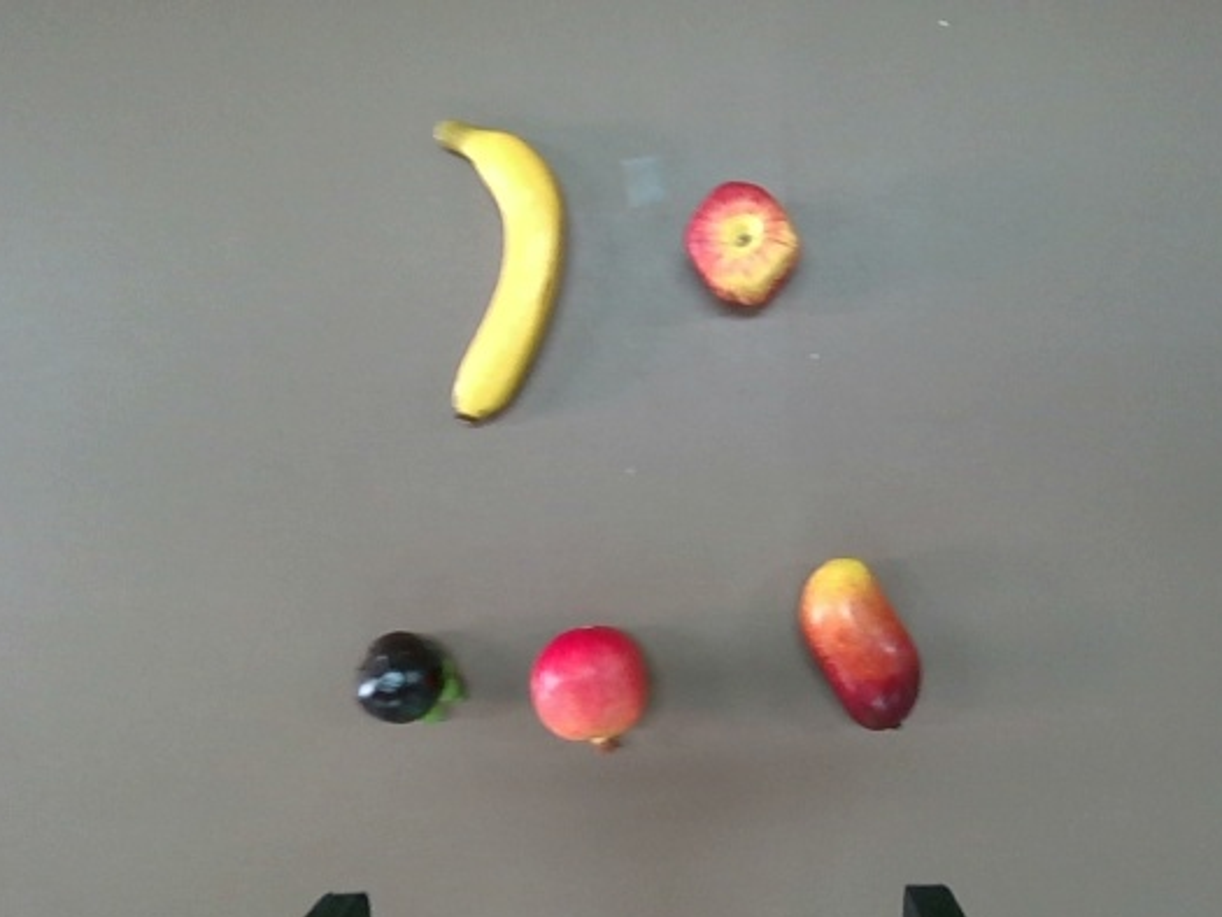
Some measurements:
If the banana at (515, 173) had to go to where the apple at (743, 243) is, what would the move be in the camera's left/right, up/down and forward/back directions? [inches] Use signs: + is left and up and forward. Answer: (-5.6, -2.0, -0.8)
Does the apple have a width below 5 inches? (Y/N) Answer: Y
